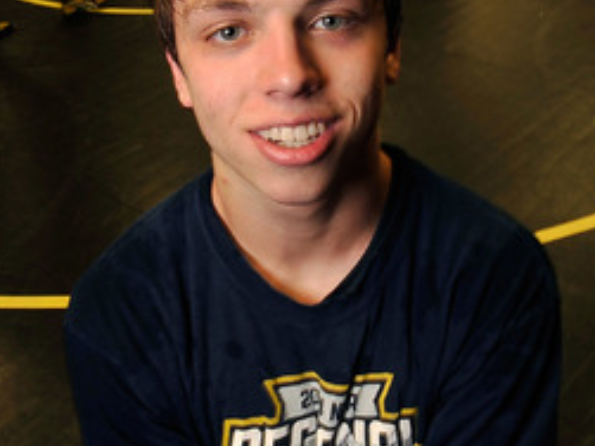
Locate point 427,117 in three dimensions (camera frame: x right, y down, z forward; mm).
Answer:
(780, -638, 5225)

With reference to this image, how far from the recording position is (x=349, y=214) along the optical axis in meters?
1.31

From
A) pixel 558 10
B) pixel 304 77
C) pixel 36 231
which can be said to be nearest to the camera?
pixel 304 77

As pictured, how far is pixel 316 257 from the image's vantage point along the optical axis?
1343 millimetres

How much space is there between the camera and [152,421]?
134 centimetres

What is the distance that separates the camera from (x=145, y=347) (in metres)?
1.33

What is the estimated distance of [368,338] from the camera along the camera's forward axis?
1.37 m

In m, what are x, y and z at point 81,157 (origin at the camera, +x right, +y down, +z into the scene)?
(-1.28, -0.39, 4.93)

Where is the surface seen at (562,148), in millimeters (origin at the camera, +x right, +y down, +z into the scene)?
(1481, -417, 4899)

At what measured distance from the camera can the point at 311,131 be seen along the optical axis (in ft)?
3.85

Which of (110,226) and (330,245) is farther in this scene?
(110,226)

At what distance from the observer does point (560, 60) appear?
586 cm

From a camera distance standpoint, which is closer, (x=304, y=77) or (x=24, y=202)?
(x=304, y=77)

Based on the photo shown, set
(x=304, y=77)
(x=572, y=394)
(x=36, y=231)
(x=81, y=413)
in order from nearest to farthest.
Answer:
1. (x=304, y=77)
2. (x=81, y=413)
3. (x=572, y=394)
4. (x=36, y=231)

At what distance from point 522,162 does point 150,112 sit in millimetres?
2282

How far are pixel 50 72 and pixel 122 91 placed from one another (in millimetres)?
659

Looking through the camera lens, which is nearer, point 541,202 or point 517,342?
point 517,342

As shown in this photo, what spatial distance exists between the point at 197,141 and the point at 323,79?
396 cm

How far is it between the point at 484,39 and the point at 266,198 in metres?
5.21

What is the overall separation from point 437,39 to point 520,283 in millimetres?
5046

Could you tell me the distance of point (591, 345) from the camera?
359 centimetres

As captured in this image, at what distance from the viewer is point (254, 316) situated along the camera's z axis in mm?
1341

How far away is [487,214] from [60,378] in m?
2.55
